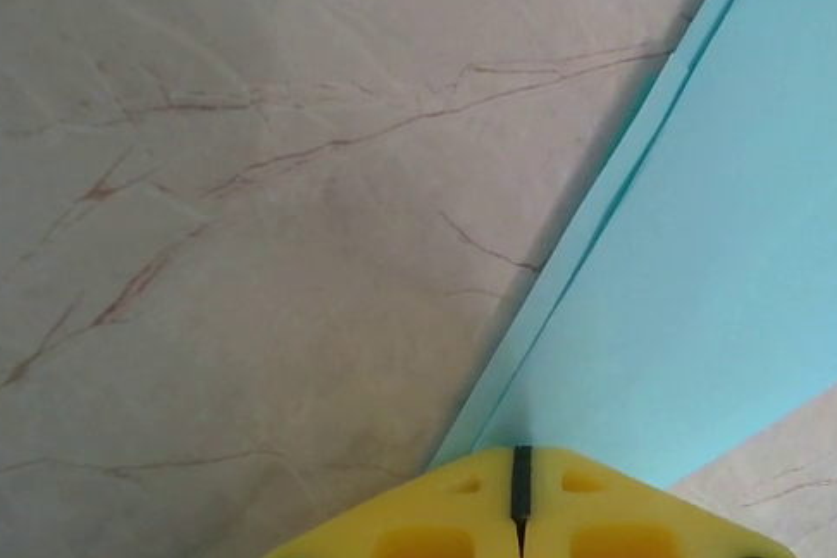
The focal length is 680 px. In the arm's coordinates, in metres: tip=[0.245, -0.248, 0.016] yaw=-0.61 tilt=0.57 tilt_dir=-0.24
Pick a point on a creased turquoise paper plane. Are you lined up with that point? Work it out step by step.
Creased turquoise paper plane: pixel (794, 204)
Going straight down, the gripper lands at: (513, 478)
Error right in the picture ≈ 0.051 m
Error up in the picture ≈ 0.033 m
Picture right, in the arm's axes = (cos(yaw), sin(yaw)) = (cos(-0.61), sin(-0.61)) = (0.820, -0.573)
Picture up, in the arm's axes = (-sin(yaw), cos(yaw)) = (0.573, 0.820)
Move = error right * picture right + error up * picture up = 0.051 * (0.820, -0.573) + 0.033 * (0.573, 0.820) = (0.061, -0.002) m
Target = tip + move = (0.245, -0.248) + (0.061, -0.002) = (0.306, -0.250) m
Length of the move = sqrt(0.061^2 + (-0.002)^2) = 0.061 m
Lined up (within 0.02 m)? 0.061 >= 0.02, so no
